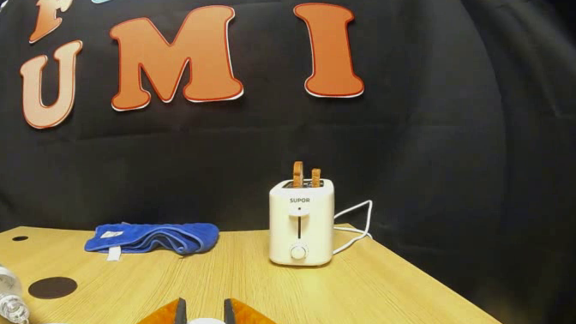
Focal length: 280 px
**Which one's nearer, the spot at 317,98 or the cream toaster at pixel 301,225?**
the cream toaster at pixel 301,225

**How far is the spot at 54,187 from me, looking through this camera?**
59.6 centimeters

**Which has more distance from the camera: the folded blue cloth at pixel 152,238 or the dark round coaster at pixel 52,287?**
the folded blue cloth

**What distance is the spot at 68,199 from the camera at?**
60.7 centimeters

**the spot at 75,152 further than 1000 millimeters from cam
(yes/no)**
no

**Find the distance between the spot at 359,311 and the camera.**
31.3 centimeters

